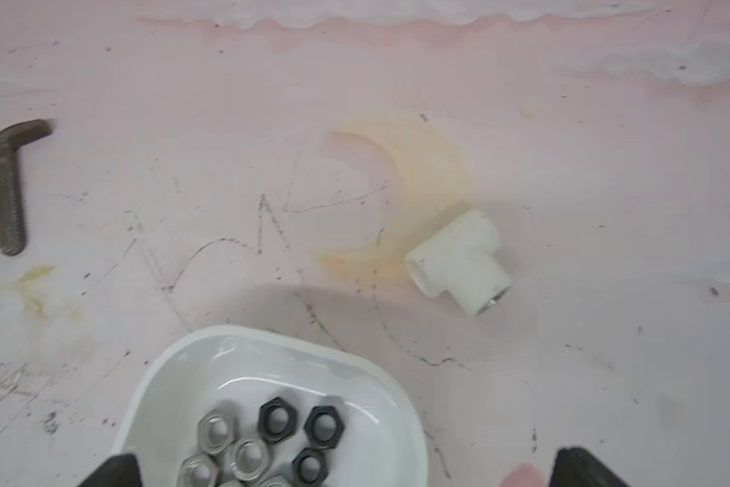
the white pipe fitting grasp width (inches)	2.7
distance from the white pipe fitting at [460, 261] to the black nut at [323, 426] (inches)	5.9
